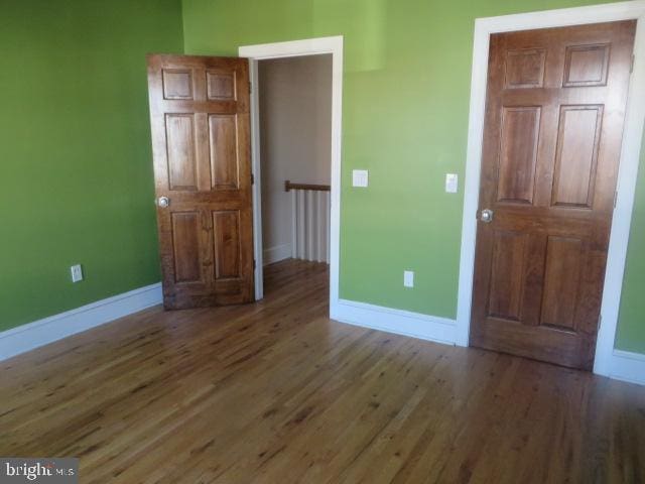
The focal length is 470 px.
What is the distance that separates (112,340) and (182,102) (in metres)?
1.87

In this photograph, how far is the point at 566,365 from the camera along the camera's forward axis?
3.03 meters

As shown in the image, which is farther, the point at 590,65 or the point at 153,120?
the point at 153,120

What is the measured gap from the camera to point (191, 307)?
13.3 feet

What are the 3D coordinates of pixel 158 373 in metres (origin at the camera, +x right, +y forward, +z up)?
(-1.01, 2.92, -0.81)

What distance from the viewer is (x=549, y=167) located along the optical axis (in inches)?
114

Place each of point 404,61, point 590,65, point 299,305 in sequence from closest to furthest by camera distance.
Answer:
point 590,65 < point 404,61 < point 299,305

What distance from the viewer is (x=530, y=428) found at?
239 centimetres

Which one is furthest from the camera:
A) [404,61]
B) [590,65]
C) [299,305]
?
[299,305]

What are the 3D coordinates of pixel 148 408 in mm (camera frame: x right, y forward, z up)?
(-933, 2541, -896)

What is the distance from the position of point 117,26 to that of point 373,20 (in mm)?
1930

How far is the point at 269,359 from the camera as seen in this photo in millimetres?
3129

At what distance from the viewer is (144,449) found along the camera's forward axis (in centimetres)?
221

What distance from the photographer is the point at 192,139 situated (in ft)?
12.4

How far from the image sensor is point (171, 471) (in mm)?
2061

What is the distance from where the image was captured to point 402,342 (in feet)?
11.2

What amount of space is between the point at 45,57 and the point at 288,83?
2847 mm

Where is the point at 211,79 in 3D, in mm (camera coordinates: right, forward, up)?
(-877, 3727, 1282)

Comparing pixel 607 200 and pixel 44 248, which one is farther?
pixel 44 248

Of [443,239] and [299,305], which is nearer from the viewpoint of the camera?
[443,239]

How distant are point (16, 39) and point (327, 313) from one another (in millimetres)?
2879

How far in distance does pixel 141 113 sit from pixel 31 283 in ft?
5.10

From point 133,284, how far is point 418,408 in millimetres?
2597
